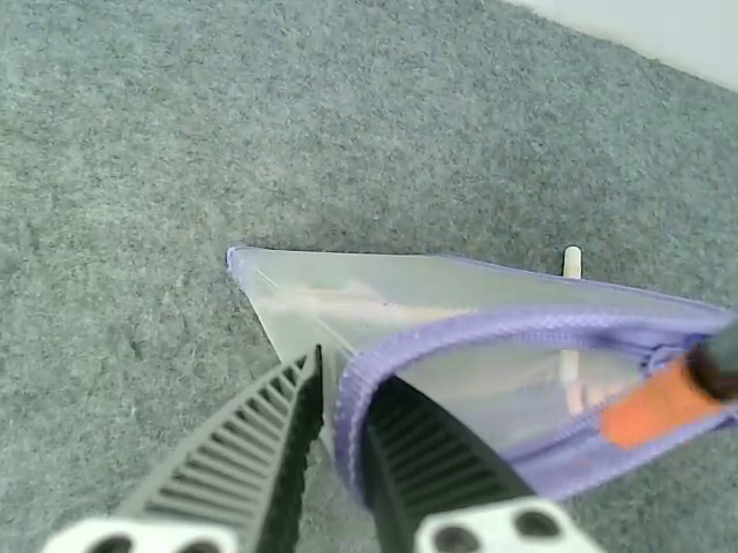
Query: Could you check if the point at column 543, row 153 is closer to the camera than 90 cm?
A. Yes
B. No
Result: A.
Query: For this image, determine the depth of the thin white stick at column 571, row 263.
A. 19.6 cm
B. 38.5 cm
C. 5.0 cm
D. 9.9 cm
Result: B.
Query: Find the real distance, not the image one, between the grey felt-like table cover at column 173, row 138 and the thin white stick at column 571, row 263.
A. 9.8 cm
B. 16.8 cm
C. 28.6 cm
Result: C.
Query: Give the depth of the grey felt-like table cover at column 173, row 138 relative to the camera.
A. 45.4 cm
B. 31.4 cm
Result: B.
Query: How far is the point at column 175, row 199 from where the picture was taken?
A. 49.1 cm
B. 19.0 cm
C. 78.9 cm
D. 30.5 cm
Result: D.
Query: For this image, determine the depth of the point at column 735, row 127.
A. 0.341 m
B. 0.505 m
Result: B.
